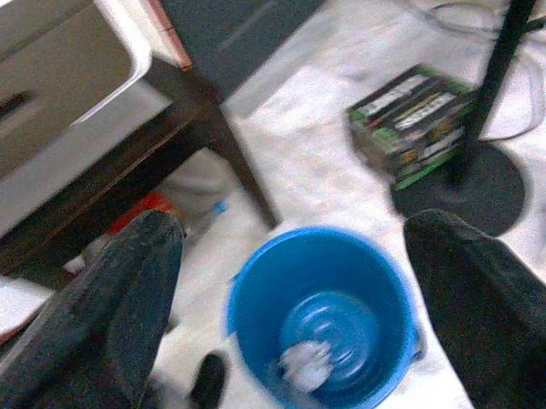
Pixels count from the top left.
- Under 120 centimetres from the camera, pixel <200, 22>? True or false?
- true
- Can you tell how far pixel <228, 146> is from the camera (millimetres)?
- 598 millimetres
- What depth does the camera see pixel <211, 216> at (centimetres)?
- 90.7 centimetres
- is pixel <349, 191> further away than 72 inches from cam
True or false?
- false
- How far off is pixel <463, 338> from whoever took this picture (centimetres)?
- 7.6 centimetres
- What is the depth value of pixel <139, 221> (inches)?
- 3.4 inches
